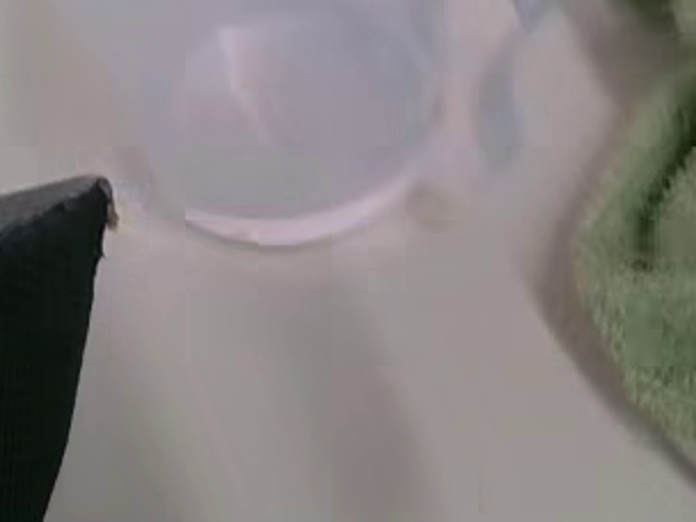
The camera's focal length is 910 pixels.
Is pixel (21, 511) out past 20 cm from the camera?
No.
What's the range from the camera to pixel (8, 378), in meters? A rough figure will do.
0.07 m.
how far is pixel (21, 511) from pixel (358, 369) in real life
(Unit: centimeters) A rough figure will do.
13 cm.
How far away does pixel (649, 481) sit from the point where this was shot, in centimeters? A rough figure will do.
18 cm.
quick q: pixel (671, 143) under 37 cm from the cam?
Yes.
